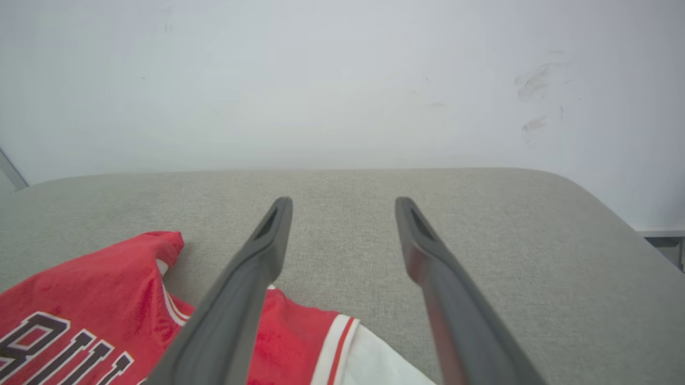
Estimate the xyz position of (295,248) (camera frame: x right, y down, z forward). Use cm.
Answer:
(-5.1, 6.6, 29.1)

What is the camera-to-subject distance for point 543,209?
33.5cm

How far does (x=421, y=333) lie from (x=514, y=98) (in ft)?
1.713

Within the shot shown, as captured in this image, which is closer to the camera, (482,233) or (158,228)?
(482,233)

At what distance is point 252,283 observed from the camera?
2.83 inches

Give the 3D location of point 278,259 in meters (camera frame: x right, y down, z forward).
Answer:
(-0.021, 0.023, 0.086)

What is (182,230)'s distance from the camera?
0.331 meters

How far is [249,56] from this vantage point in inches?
20.77

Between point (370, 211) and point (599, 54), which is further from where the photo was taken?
point (599, 54)

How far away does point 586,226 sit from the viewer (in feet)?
1.005

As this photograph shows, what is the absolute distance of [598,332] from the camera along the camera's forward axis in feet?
0.656

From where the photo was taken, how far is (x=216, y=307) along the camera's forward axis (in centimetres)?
6.3

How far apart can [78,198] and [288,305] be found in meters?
0.473

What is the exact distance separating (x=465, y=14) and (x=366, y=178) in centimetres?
34.9

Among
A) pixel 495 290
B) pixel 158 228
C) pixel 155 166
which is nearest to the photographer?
pixel 495 290

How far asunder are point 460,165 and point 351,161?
0.836 ft

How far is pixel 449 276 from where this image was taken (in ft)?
0.239

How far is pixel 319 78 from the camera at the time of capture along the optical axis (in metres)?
0.539

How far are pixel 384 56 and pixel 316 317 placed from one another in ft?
1.581

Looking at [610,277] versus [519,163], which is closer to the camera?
[610,277]

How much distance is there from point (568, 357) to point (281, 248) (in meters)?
0.241

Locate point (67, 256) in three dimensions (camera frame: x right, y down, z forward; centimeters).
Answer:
(-33.4, 8.4, 30.2)

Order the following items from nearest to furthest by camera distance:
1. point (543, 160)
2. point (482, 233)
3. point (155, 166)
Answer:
1. point (482, 233)
2. point (543, 160)
3. point (155, 166)
